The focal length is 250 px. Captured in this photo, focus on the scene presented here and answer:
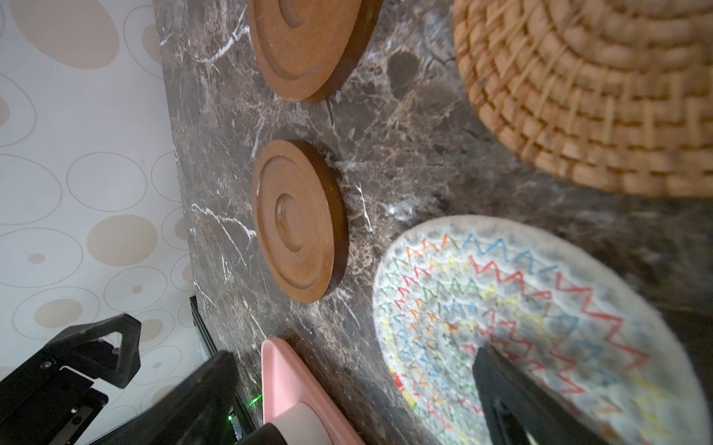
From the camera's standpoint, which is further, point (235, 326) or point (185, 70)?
point (235, 326)

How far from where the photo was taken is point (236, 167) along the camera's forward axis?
25.4cm

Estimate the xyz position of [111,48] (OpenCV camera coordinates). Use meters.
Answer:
(-0.393, -0.260, 0.400)

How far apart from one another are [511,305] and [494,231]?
0.02m

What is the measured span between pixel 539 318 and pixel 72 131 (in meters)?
0.63

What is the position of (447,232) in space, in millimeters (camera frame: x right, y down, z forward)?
(35, 4, 95)

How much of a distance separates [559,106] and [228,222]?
1.054ft

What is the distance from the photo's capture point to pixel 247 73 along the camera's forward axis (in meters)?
0.20

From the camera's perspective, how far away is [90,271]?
47.7 centimetres

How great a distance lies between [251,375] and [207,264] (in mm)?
184

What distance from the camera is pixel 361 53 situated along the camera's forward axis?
11.7 centimetres

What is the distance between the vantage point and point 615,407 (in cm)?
7.1

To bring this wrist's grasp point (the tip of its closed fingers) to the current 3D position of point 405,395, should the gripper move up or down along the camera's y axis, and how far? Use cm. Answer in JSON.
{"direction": "down", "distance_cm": 3.3}

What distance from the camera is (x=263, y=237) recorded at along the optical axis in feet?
0.69

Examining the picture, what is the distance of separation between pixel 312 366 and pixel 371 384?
7.6 centimetres

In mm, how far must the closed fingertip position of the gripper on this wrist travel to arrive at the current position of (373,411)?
96

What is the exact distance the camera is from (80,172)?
16.68 inches

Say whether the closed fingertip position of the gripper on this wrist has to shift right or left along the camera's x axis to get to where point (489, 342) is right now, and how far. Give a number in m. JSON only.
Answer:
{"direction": "right", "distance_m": 0.051}

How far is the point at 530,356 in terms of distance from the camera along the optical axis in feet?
0.27

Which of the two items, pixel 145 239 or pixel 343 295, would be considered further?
pixel 145 239

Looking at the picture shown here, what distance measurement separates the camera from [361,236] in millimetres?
141

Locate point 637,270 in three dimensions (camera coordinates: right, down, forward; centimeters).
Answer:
(7.5, 1.2, 6.6)

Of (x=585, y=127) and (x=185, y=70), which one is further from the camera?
(x=185, y=70)

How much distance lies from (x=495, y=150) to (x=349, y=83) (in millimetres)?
78

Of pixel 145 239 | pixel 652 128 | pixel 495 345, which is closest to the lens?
pixel 652 128

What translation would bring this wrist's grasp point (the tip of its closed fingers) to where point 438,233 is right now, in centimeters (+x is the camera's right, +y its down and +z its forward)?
(3.3, -4.6, 0.4)

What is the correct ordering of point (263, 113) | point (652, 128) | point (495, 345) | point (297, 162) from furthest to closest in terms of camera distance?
point (263, 113) > point (297, 162) > point (495, 345) > point (652, 128)
